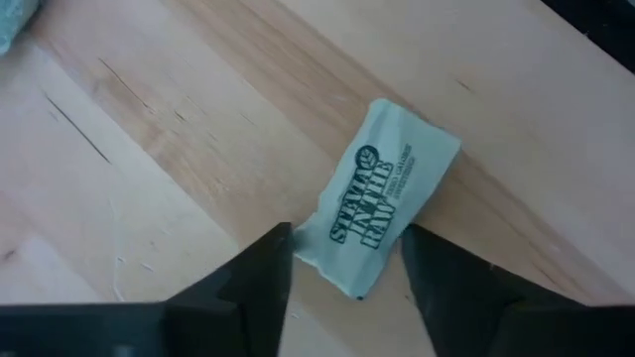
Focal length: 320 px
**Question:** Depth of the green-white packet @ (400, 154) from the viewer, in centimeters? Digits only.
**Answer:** 10.5

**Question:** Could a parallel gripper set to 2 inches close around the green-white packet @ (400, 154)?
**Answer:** yes

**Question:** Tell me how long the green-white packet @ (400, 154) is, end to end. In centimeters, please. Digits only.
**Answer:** 6.0

